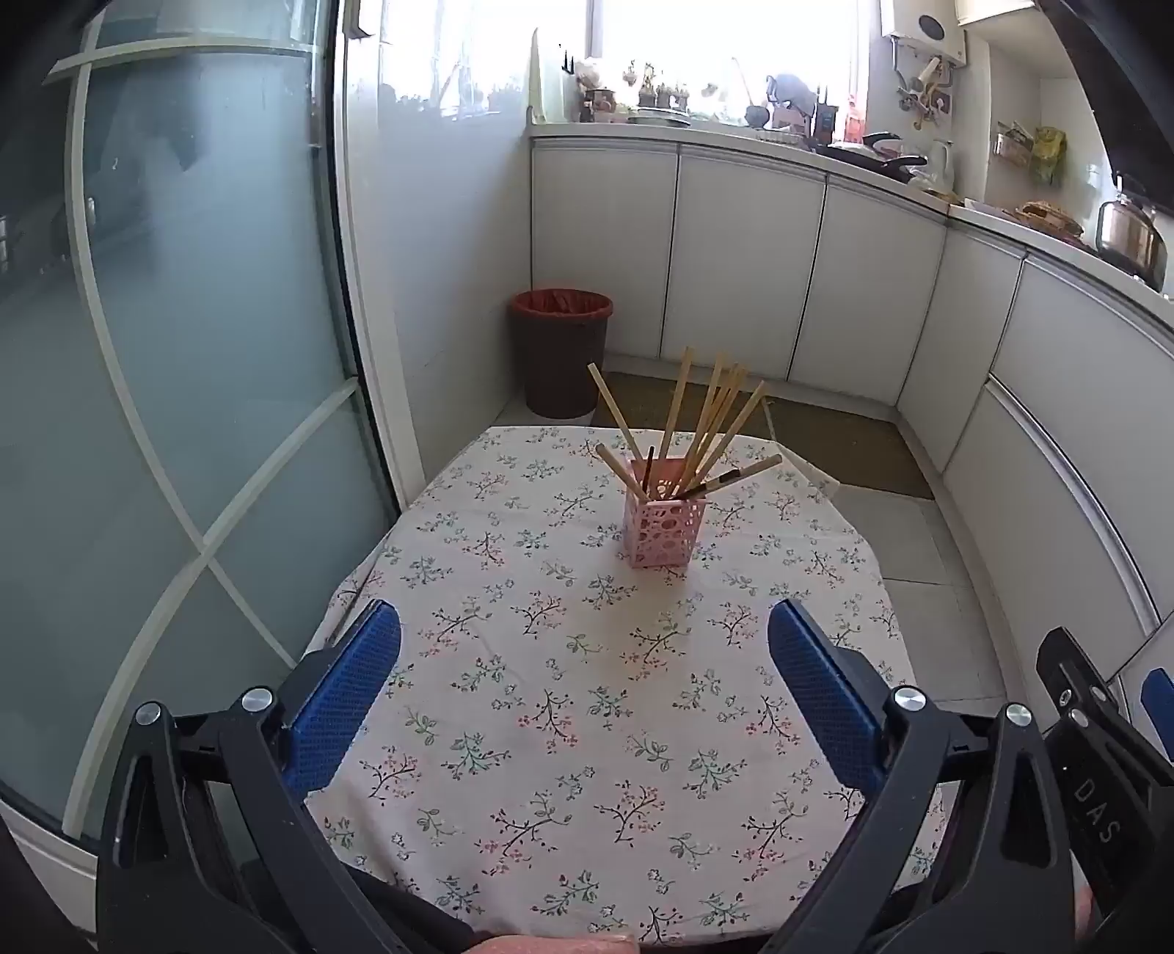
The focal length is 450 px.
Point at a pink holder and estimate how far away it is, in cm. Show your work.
Location: (658, 528)
Edge pixels: (664, 459), (664, 566)
Span in pixels = 566 - 459 = 107 px
Physical span ≈ 11.9 cm
Depth = focal length * physical span / span in pixels = 450 * 11.9 / 107 = 50.0 cm
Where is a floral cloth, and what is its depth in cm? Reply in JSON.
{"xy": [585, 743], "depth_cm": 34.3}
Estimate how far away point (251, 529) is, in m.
0.304
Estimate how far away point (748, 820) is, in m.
0.281
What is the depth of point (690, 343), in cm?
128.3
